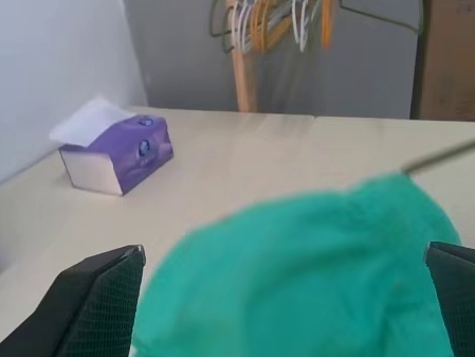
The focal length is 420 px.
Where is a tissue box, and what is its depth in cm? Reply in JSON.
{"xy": [108, 165], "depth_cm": 54.0}
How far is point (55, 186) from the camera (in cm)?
58.6
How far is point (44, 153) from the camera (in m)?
0.676
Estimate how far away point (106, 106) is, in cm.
61.2
